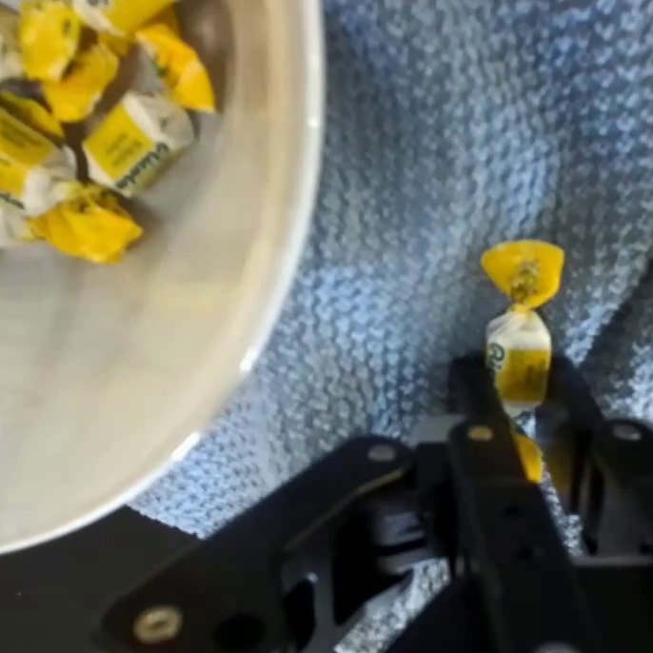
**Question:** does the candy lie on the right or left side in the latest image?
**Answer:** left

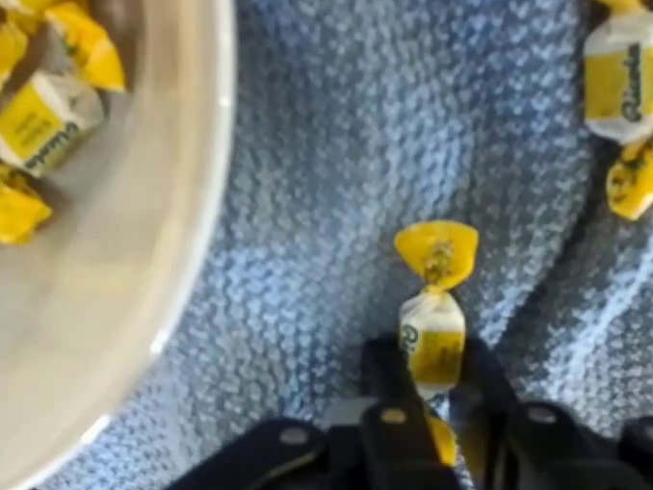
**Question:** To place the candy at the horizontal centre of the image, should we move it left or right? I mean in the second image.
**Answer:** right

